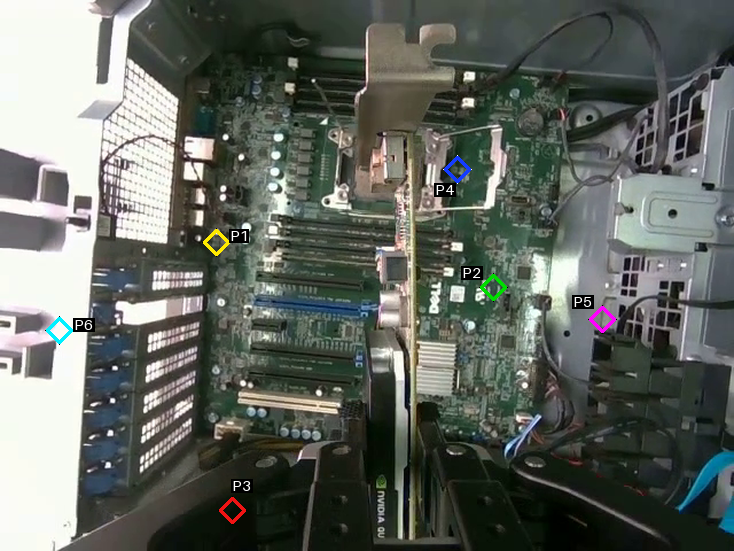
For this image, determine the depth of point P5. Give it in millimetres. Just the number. 388
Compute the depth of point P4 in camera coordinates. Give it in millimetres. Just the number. 375
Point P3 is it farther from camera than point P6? no
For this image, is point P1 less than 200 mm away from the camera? no
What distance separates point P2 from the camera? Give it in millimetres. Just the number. 376
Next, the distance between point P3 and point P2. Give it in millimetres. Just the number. 319
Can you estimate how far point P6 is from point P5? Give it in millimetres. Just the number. 398
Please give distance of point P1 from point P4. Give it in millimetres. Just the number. 213
